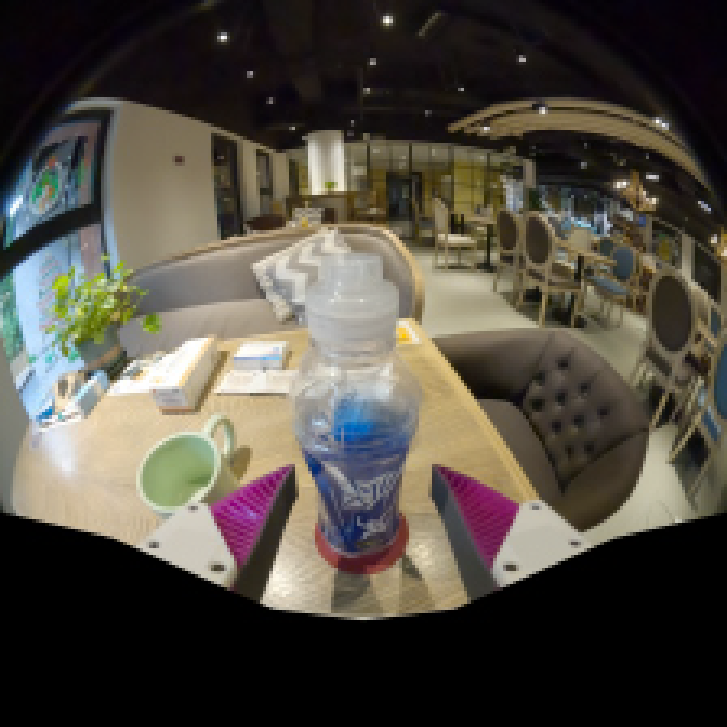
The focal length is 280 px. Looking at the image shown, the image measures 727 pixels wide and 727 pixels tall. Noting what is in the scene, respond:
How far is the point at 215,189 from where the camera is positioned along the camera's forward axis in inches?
109.49

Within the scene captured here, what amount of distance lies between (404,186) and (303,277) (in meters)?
5.404

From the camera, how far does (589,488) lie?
38.1 cm

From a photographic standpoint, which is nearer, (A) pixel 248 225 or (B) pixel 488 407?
(B) pixel 488 407

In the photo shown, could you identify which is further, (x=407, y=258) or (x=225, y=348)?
(x=407, y=258)

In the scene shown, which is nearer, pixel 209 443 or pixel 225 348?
pixel 209 443

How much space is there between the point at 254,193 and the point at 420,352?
5038 mm

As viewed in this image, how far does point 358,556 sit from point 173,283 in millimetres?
1688

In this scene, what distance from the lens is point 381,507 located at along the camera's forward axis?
0.156m

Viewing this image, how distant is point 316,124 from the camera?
365.7 cm

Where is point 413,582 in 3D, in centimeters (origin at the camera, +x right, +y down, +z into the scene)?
(4.4, 19.8, 19.3)

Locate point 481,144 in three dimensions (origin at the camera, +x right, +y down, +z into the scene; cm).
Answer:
(249.4, -465.1, 426.8)

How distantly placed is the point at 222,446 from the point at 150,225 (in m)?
2.417

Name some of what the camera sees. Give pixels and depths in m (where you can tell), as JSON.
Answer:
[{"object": "wooden tabletop", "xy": [449, 407], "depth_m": 0.397}, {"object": "clear water bottle", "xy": [352, 439]}]

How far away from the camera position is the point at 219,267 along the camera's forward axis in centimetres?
133.1

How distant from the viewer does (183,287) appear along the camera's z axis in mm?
1337

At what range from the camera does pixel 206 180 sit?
8.020 ft

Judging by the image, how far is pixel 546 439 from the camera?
62.2cm
